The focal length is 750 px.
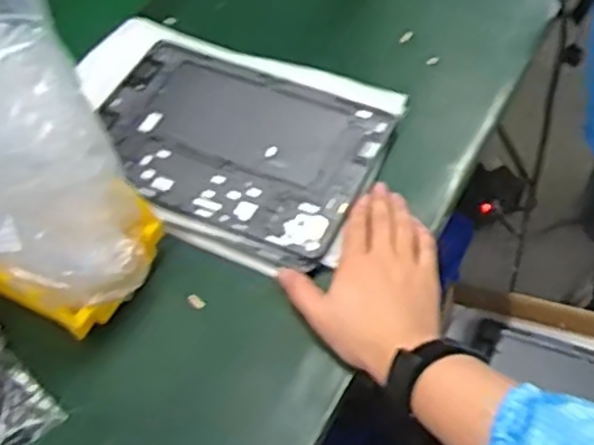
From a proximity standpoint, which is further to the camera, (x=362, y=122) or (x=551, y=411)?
(x=362, y=122)

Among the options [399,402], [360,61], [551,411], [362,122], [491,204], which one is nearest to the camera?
[551,411]

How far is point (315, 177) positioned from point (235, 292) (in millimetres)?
121

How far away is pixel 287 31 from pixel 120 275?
0.331m

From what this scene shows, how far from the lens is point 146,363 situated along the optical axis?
0.587 metres

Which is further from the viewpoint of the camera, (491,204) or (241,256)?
(491,204)

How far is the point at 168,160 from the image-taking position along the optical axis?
0.675 metres

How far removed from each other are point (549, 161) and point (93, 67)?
100.2 centimetres

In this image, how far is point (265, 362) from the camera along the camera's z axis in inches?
22.31

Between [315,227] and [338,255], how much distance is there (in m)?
0.038

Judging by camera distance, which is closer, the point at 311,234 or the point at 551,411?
the point at 551,411

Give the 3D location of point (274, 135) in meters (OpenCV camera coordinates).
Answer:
(-0.019, -0.078, 0.676)

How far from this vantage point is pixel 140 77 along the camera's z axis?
73.0 centimetres

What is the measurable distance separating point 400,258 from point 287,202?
4.51 inches

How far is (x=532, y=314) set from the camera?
86.7cm

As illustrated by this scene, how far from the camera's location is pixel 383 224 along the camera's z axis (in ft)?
1.977

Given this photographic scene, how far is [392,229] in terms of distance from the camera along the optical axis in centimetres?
59.9

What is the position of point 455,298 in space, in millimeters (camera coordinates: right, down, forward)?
(192, 92, 890)

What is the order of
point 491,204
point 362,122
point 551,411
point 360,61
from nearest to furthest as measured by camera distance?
1. point 551,411
2. point 362,122
3. point 360,61
4. point 491,204

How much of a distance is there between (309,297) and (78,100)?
215 millimetres

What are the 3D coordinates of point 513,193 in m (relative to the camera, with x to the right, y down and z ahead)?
(0.419, -0.056, 1.404)

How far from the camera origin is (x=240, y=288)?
60.2 centimetres

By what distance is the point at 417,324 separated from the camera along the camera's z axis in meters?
0.540
